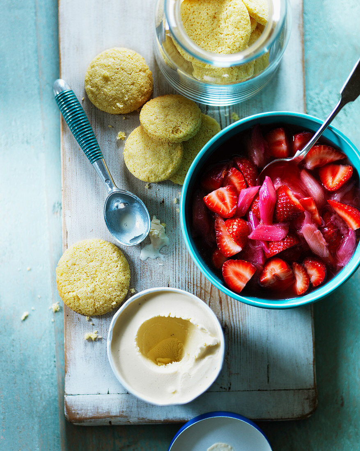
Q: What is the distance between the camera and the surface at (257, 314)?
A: 493 millimetres.
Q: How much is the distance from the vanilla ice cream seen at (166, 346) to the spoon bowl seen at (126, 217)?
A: 119 millimetres.
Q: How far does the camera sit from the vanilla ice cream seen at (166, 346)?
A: 497 millimetres.
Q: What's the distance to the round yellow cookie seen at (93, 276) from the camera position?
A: 489 millimetres.
